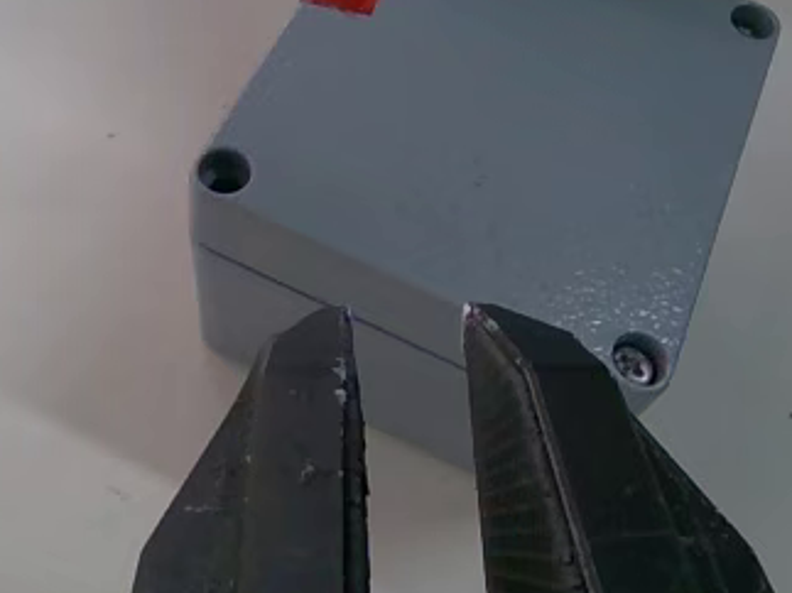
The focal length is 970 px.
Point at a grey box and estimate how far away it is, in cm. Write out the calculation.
Location: (516, 138)
Endpoints: (249, 88), (702, 271)
Span in pixels = √((702 − 249)² + (271 − 88)²) = 489 px
Actual span ≈ 6.8 cm
Distance = focal length × actual span ÷ span in pixels = 970 × 6.8 ÷ 489 = 13.5 cm
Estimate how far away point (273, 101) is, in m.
0.140
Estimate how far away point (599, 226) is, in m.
0.133
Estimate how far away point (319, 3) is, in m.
0.149
